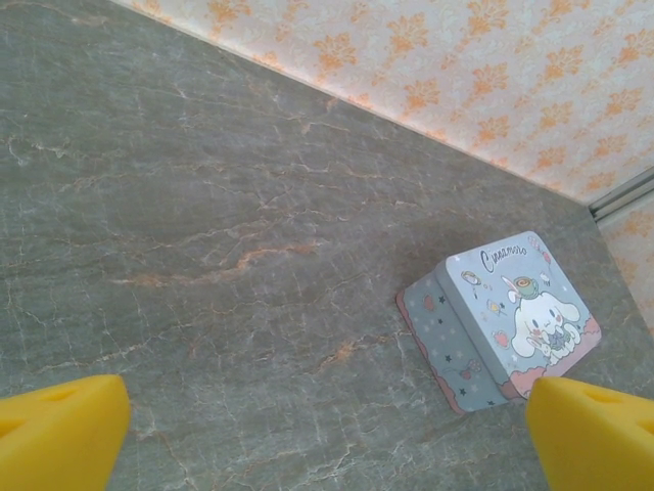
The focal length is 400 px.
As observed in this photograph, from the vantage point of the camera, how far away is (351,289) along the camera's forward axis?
1.233 ft

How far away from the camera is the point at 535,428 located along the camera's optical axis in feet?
0.30

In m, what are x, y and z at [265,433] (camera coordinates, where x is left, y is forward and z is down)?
(0.039, 0.276, 0.129)

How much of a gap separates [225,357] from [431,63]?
1.506ft

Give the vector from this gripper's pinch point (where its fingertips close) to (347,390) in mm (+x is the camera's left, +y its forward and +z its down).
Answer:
(-20, 228, 80)

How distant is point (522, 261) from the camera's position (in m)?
0.40

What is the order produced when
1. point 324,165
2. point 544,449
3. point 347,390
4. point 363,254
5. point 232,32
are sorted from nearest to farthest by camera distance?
1. point 544,449
2. point 347,390
3. point 363,254
4. point 324,165
5. point 232,32

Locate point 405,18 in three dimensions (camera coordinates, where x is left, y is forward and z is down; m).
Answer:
(-0.101, 0.482, -0.275)

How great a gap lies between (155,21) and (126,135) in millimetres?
176

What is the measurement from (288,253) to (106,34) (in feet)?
0.93

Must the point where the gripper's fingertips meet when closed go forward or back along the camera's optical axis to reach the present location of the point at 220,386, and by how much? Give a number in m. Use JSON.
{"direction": "forward", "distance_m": 0.183}

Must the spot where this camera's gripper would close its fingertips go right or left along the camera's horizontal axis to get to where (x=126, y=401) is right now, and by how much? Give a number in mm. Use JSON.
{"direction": "left", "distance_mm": 48}

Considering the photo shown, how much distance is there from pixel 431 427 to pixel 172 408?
0.21 metres

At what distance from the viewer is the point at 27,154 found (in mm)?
294

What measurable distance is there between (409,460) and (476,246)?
288 millimetres

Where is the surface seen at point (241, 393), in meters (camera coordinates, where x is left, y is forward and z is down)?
(0.056, 0.281, 0.103)

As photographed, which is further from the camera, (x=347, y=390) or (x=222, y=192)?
(x=222, y=192)

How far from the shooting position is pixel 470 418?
366mm

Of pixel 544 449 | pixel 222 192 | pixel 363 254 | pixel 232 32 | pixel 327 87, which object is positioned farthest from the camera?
pixel 327 87

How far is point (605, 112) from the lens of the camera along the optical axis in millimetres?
615

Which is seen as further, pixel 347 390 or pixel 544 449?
pixel 347 390

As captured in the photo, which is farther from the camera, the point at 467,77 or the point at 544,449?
the point at 467,77

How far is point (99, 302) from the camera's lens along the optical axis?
267mm

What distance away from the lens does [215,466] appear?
0.823 ft

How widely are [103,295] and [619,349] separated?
63.5 centimetres

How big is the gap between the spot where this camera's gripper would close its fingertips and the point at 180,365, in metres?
0.21

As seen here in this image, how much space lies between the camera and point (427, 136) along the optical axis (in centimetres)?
63.2
